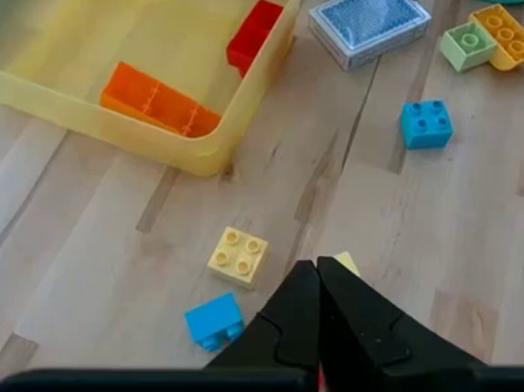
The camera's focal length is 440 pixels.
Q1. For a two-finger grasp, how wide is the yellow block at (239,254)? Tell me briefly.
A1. roughly 1.2 inches

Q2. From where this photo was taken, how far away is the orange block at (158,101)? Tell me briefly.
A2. I'd estimate 12.5 inches.

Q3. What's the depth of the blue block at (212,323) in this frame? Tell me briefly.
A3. Its depth is about 10.4 inches.

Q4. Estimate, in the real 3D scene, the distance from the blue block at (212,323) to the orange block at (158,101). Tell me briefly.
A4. The distance is about 6.4 inches.

